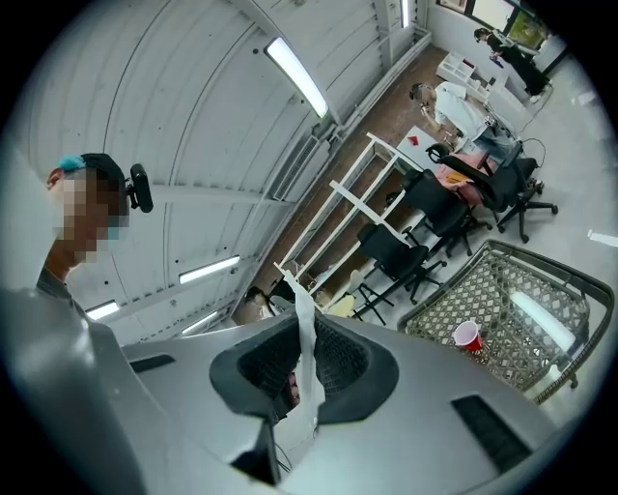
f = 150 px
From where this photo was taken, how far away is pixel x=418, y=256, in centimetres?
136.6 centimetres

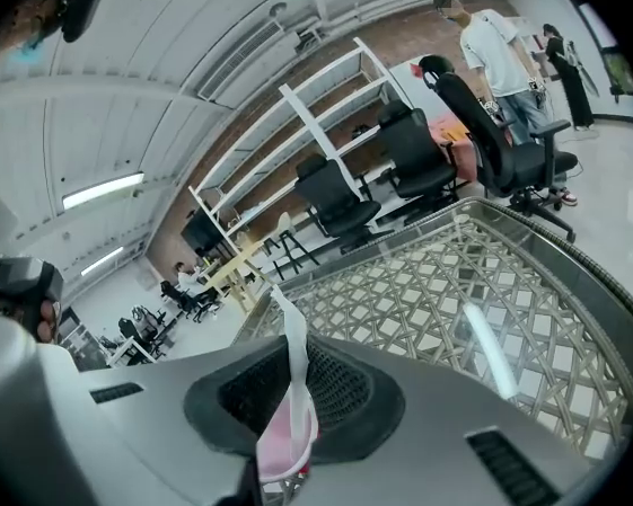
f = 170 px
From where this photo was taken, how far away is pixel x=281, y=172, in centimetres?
235.8 centimetres

